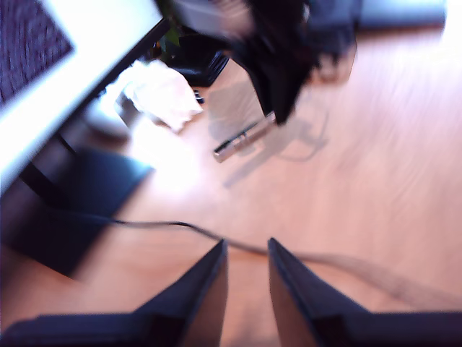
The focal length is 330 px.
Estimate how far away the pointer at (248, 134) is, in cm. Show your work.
Actual size ≈ 6.7 cm
Edge pixels: (215, 158), (274, 118)
Size in pixels = sqrt((274 - 215)^2 + (158 - 118)^2) = 71 px
Distance = focal length * actual size / size in pixels = 330 * 6.7 / 71 = 31.1 cm
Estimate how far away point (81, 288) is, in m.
0.40
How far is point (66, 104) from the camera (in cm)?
39.0
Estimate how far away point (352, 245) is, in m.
0.30
